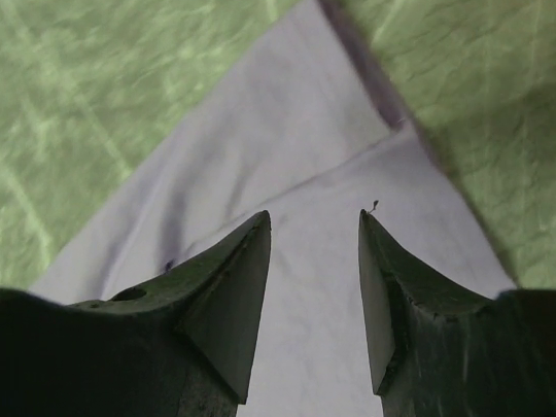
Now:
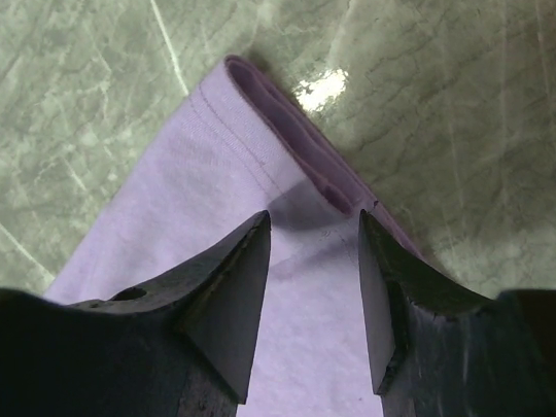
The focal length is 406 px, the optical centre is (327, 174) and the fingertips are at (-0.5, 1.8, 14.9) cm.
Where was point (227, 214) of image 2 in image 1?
[291, 122]
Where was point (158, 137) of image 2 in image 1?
[242, 56]
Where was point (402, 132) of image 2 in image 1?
[446, 68]
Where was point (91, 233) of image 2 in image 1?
[168, 138]
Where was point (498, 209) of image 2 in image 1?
[517, 142]
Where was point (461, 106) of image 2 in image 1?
[498, 50]
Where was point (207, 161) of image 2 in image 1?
[283, 75]
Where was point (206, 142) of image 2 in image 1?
[285, 60]
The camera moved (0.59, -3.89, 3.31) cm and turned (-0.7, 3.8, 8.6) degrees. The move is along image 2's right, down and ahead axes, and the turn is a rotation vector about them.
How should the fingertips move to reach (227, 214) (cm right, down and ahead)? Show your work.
Match in image 1: (291, 122)
Lens distortion: small
Corrected for the turn = (291, 122) rotated by (0.7, -3.8, -8.6) degrees = (256, 125)
Parallax in y = 125 - 214 = -89 px
Pixels from centre = 125 - 174 = -49 px
Depth = (focal length × move down - pixels from centre × move ahead) / parallax = (406 × (-3.89) - (-49) × 3.31) / (-89) = (-1579.34 - (-162.19)) / (-89) = -1417.15 / (-89) = 15.9 cm
Right of the camera = (x - centre x) × depth / focal length = (227 - 327) × 15.9 / 406 = -3.9 cm
Down from the camera = (y - centre y) × depth / focal length = (214 - 174) × 15.9 / 406 = 1.6 cm
Offset = (right, down, depth) - fingertips = (-3.9, 1.6, 15.9) - (-0.5, 1.8, 14.9) = (-3.4, -0.2, 1.0) cm
Between the fingers? maybe
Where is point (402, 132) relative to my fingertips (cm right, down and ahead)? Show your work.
Match in image 1: (446, 68)
Lens distortion: small
Corrected for the turn = (446, 68) rotated by (0.7, -3.8, -8.6) degrees = (401, 50)
Parallax in y = 50 - 132 = -82 px
Pixels from centre = 50 - 174 = -124 px
Depth = (focal length × move down - pixels from centre × move ahead) / parallax = (406 × (-3.89) - (-124) × 3.31) / (-82) = (-1579.34 - (-410.44)) / (-82) = -1168.9 / (-82) = 14.3 cm
Right of the camera = (x - centre x) × depth / focal length = (402 - 327) × 14.3 / 406 = 2.6 cm
Down from the camera = (y - centre y) × depth / focal length = (132 - 174) × 14.3 / 406 = -1.5 cm
Offset = (right, down, depth) - fingertips = (2.6, -1.5, 14.3) - (-0.5, 1.8, 14.9) = (3.1, -3.3, -0.6) cm
Between the fingers? no
